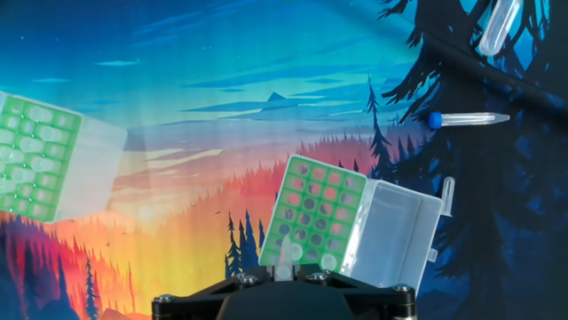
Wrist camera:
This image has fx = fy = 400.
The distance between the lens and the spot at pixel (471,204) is 54.9 centimeters.
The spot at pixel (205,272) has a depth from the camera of 56.3 centimeters.
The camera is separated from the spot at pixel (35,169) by 43.7 centimeters.
